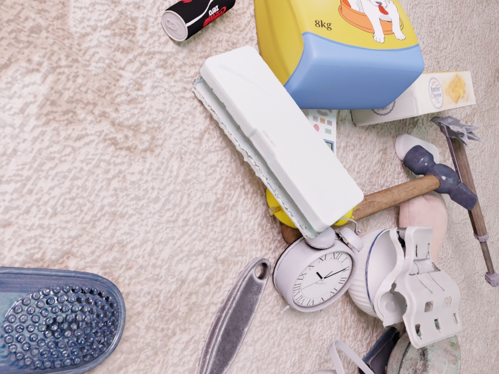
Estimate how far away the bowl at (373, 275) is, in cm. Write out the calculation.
Edge pixels: (391, 228), (368, 314)
Actual size across the line of sight ≈ 12.0 cm
Size in the image = √((391 − 368)² + (314 − 228)²) = 89 px
Focal length ≈ 480 px
Depth = focal length × actual size / size in the image = 480 × 12.0 / 89 = 64.7 cm
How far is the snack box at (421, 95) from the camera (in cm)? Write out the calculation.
Edge pixels: (350, 110), (473, 85)
Actual size across the line of sight ≈ 18.9 cm
Size in the image = √((473 − 350)² + (110 − 85)²) = 126 px
Depth = focal length × actual size / size in the image = 480 × 18.9 / 126 = 72.0 cm
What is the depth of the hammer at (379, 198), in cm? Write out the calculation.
Edge pixels: (281, 232), (476, 195)
Actual size across the line of sight ≈ 26.6 cm
Size in the image = √((476 − 281)² + (232 − 195)²) = 198 px
Depth = focal length × actual size / size in the image = 480 × 26.6 / 198 = 64.5 cm
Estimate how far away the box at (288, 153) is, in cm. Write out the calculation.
Edge pixels: (213, 55), (337, 220)
Actual size across the line of sight ≈ 20.5 cm
Size in the image = √((337 − 213)² + (220 − 55)²) = 206 px
Depth = focal length × actual size / size in the image = 480 × 20.5 / 206 = 47.8 cm
